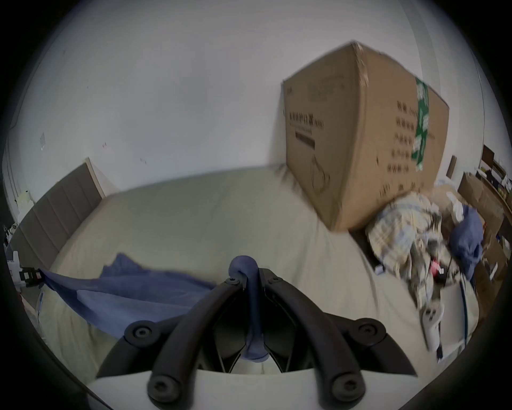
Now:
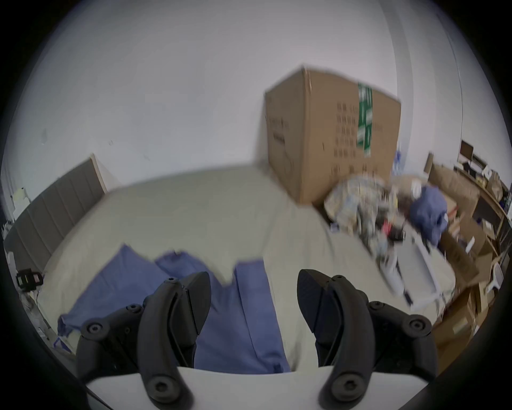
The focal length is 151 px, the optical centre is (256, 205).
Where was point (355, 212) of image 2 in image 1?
[407, 250]
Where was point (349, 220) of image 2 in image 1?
[398, 259]
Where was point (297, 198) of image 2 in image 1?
[330, 223]
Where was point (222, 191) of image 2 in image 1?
[227, 204]
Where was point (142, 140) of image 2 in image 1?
[135, 138]
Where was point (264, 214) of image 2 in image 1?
[286, 245]
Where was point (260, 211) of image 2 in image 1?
[280, 240]
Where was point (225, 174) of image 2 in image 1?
[232, 178]
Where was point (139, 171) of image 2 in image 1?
[133, 174]
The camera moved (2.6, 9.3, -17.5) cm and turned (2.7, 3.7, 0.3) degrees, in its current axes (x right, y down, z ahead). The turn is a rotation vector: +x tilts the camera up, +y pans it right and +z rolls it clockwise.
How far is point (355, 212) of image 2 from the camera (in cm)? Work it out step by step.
Same point in image 1: (407, 250)
Lens distortion: too large to triangulate
Depth ~ 43.4 cm
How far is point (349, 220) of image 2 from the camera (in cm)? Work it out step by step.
Same point in image 1: (398, 259)
Lens distortion: too large to triangulate
Depth ~ 44.7 cm
